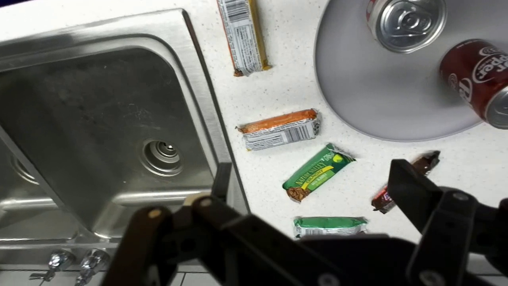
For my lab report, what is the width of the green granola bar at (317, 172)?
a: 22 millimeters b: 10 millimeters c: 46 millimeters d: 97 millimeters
c
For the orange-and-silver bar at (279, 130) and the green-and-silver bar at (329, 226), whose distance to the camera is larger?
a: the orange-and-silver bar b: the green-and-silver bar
b
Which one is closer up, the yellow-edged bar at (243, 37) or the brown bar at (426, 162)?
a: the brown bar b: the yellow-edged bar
b
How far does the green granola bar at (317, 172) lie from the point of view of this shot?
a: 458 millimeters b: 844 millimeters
a
